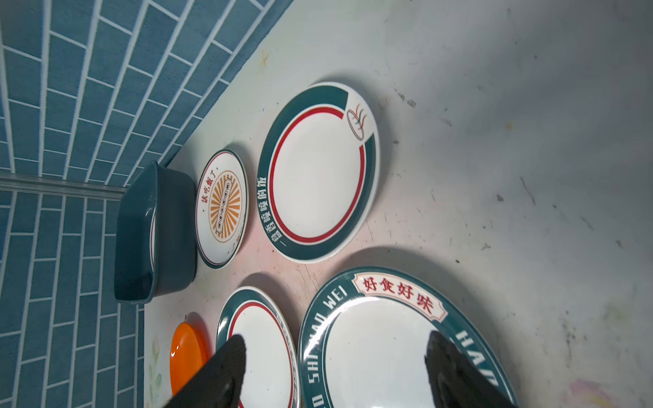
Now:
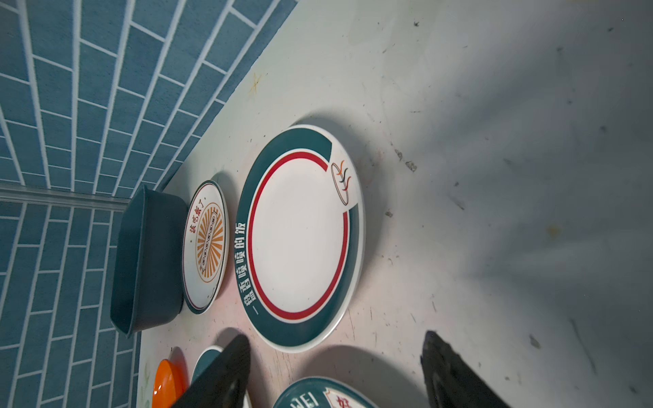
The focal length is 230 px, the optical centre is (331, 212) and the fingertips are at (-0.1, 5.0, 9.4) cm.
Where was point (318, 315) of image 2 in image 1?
[340, 231]
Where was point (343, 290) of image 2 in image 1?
[361, 207]
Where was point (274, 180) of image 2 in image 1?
[293, 136]
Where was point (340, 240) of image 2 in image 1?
[357, 169]
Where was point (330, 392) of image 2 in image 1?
[357, 278]
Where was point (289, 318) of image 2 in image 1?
[314, 241]
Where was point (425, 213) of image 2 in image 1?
[424, 134]
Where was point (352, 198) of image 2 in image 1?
[367, 132]
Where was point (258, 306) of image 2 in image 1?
[285, 240]
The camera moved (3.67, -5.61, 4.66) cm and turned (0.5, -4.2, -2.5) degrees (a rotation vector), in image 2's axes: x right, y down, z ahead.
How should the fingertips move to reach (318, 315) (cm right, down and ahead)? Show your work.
In image 1: (340, 231)
Lens distortion: small
Without the rotation = (340, 231) rotated by (-0.5, 4.2, 2.5) degrees = (356, 234)
Parallax in y = 234 - 315 = -81 px
Pixels from centre = 234 - 212 = 22 px
Depth = (focal length * move down - pixels from centre * move ahead) / parallax = (230 * (-5.61) - 22 * 4.66) / (-81) = (-1290.3 - 102.52) / (-81) = -1392.82 / (-81) = 17.2 cm
Right of the camera ~ -1.0 cm
Down from the camera ~ 7.2 cm
From the fingertips = (right, down, depth) - fingertips = (-1.0, 7.2, 17.2) - (-0.1, 5.0, 9.4) = (-0.9, 2.2, 7.8) cm
Between the fingers? no
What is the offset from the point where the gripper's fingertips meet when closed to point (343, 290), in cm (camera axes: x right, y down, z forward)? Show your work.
In image 1: (361, 207)
Lens distortion: small
Without the rotation = (361, 207) rotated by (-0.5, 4.2, 2.5) degrees = (378, 211)
Parallax in y = 211 - 290 = -79 px
Pixels from centre = 211 - 212 = -1 px
Depth = (focal length * move down - pixels from centre * move ahead) / parallax = (230 * (-5.61) - (-1) * 4.66) / (-79) = (-1290.3 - (-4.66)) / (-79) = -1285.64 / (-79) = 16.3 cm
Right of the camera ~ 0.8 cm
Down from the camera ~ 5.1 cm
From the fingertips = (right, down, depth) - fingertips = (0.8, 5.1, 16.3) - (-0.1, 5.0, 9.4) = (0.9, 0.1, 6.9) cm
Between the fingers? no
